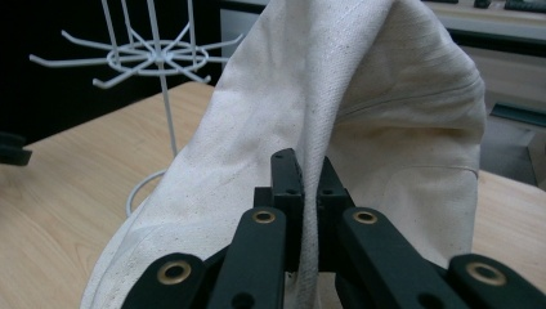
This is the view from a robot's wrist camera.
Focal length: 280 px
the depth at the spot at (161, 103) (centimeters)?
65.2 centimeters
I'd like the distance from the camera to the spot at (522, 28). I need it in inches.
39.3 inches
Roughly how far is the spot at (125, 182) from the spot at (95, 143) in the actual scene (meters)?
0.142 meters
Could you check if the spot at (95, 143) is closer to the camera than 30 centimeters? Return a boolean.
False
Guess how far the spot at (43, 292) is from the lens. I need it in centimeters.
28.7 centimeters
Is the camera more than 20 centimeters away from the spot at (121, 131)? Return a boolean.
True
